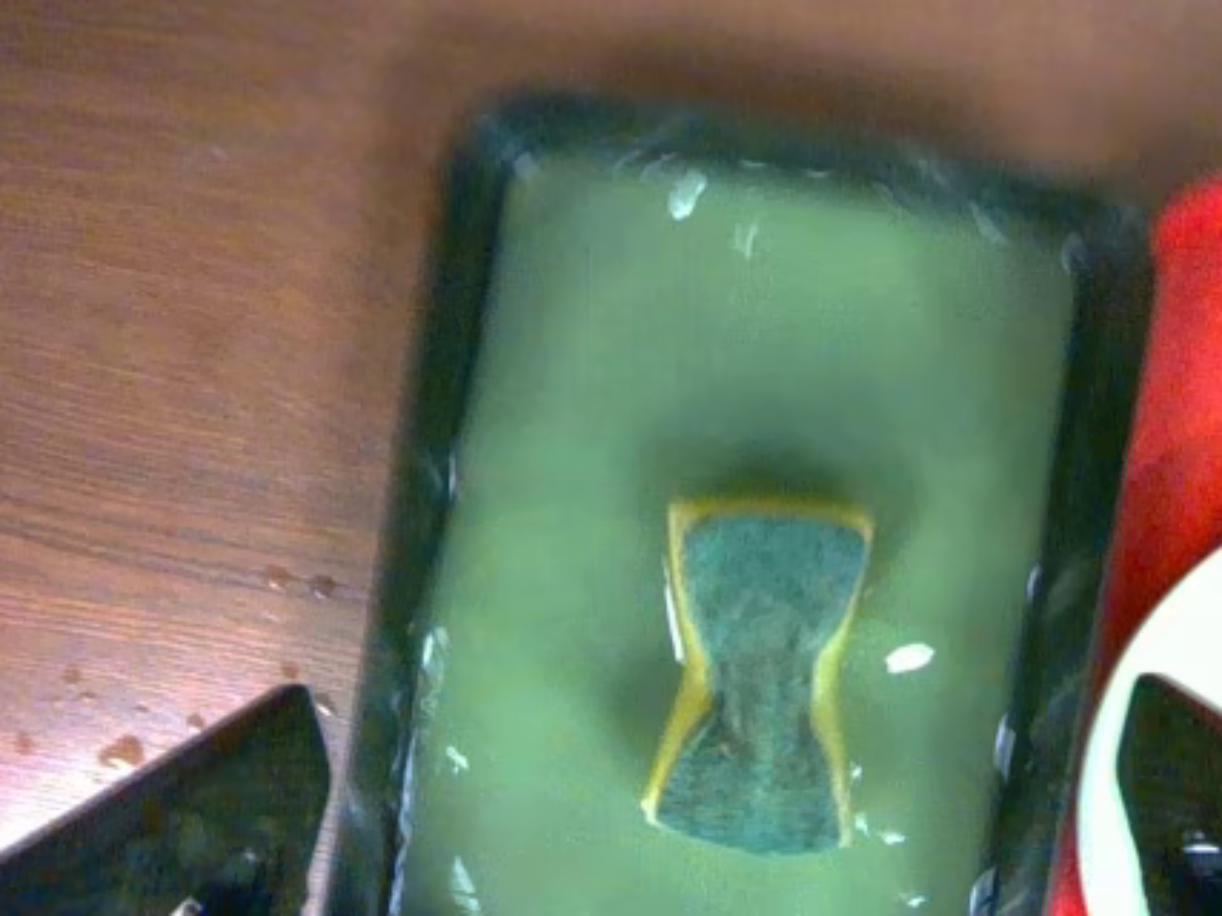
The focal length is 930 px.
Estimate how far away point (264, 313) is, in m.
0.283
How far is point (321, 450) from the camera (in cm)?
28.2
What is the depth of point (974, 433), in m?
0.273
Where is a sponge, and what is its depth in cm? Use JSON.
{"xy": [768, 556], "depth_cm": 25.1}
